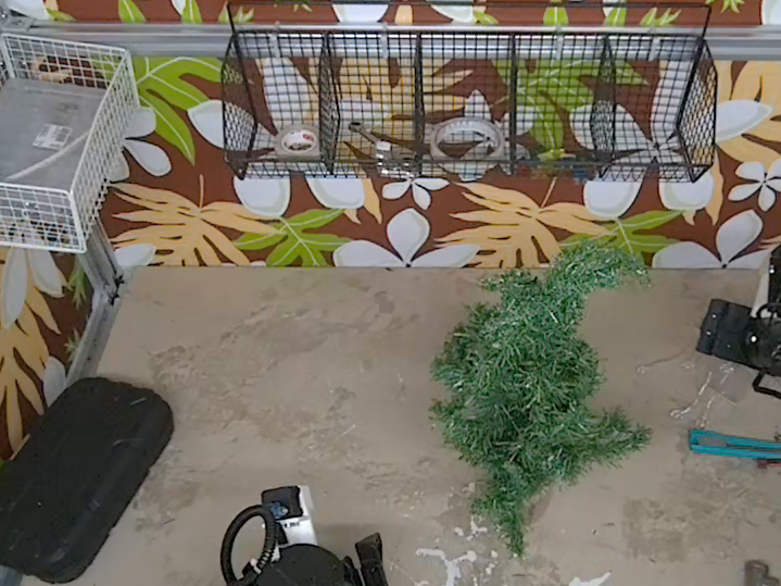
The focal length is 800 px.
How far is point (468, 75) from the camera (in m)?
0.978
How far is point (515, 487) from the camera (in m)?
0.776
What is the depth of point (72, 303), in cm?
119.3
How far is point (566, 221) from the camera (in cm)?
120.1
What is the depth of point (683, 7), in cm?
94.0
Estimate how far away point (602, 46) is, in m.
0.936
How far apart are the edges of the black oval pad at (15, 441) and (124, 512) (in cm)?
16.5
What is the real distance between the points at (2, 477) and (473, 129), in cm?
70.9
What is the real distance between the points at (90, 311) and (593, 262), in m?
0.879
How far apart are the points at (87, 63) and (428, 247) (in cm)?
53.0
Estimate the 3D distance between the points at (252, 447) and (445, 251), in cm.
43.1
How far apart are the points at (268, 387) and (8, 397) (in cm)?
32.3
